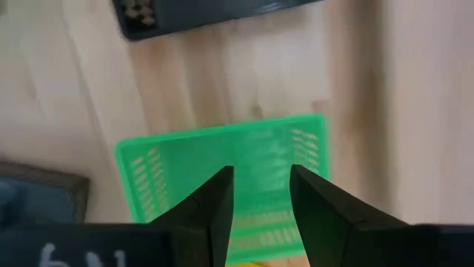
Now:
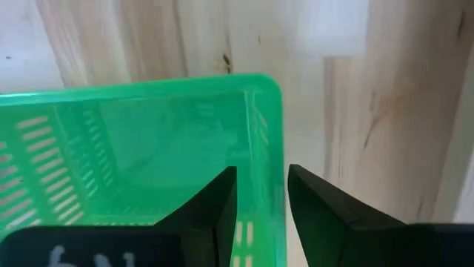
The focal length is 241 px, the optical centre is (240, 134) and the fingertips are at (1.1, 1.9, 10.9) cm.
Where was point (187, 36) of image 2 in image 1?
[232, 97]
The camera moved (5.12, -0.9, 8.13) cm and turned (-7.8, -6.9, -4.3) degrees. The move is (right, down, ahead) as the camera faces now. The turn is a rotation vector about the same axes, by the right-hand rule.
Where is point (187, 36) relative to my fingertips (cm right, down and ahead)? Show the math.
Match in image 1: (232, 97)
Lens distortion: small
Corrected for the turn = (232, 97) rotated by (7.8, 6.9, 4.3) degrees = (265, 63)
Parallax in x = 265 − 187 = 78 px
Pixels from centre = 265 − 240 = 25 px
Depth = (focal length × move right − pixels from centre × move ahead) ÷ parallax = (241 × 5.12 − 25 × 8.13) ÷ 78 = (1233.92 − 203.25) ÷ 78 = 1030.67 ÷ 78 = 13.2 cm
Right of the camera = (x − centre x) × depth ÷ focal length = (187 − 240) × 13.2 ÷ 241 = -2.9 cm
Down from the camera = (y − centre y) × depth ÷ focal length = (36 − 134) × 13.2 ÷ 241 = -5.4 cm
Offset = (right, down, depth) − fingertips = (-2.9, -5.4, 13.2) − (1.1, 1.9, 10.9) = (-4.0, -7.3, 2.3) cm
Is that point where the fingertips would close? no
